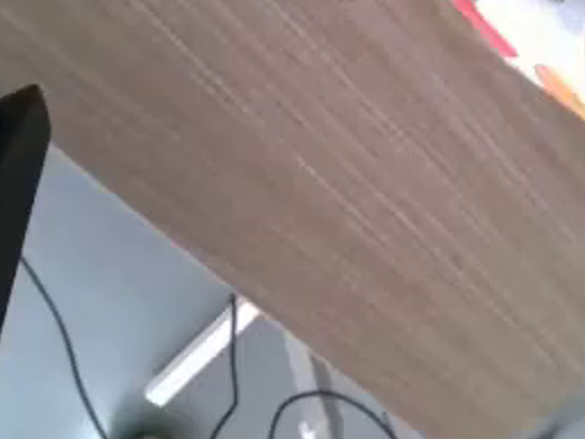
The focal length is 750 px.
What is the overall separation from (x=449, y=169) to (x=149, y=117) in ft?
0.419

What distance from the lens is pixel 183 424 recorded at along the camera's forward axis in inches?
52.12

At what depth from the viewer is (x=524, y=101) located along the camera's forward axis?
0.306 metres

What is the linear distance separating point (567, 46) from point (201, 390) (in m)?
1.192

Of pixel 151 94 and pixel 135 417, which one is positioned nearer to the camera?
pixel 151 94

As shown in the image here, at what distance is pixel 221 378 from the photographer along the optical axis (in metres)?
1.291

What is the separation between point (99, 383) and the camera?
4.121ft

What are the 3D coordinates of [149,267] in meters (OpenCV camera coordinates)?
(-0.226, 0.072, 1.174)

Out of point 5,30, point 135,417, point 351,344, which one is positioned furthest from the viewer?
point 135,417

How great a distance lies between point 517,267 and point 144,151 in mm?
179

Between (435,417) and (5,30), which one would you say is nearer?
(5,30)

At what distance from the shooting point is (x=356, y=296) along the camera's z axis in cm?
34.1

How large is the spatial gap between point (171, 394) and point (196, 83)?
1077mm

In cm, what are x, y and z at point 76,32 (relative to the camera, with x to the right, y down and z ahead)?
(-7.8, -6.8, 26.1)

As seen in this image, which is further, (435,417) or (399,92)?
(435,417)

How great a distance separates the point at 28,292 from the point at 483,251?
958 millimetres

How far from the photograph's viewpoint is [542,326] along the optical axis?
1.214ft

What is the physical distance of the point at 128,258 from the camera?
1159mm

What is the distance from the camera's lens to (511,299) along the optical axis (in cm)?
35.7

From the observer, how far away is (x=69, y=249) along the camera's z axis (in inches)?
44.72

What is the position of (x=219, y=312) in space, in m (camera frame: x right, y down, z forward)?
(-0.120, 0.150, 1.237)

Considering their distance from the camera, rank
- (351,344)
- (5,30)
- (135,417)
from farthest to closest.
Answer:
(135,417) → (351,344) → (5,30)

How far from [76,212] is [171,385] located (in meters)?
0.347
